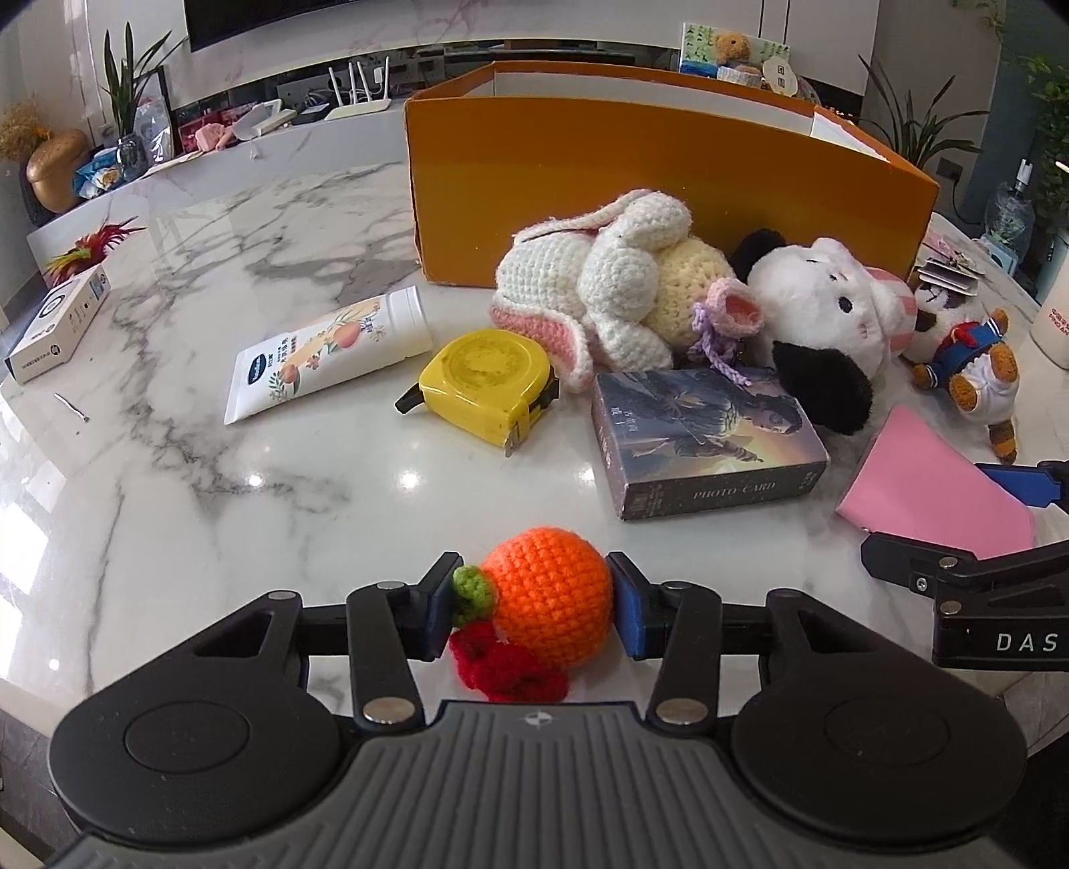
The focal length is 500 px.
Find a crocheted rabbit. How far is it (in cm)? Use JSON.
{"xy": [615, 281], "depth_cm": 17.7}
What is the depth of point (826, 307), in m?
0.17
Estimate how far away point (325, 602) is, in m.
0.16
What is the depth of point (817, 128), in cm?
29.8
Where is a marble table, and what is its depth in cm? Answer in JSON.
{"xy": [168, 468], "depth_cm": 19.6}
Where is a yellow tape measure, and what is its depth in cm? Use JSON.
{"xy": [487, 381], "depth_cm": 19.7}
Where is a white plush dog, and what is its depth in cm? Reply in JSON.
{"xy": [828, 320], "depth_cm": 16.9}
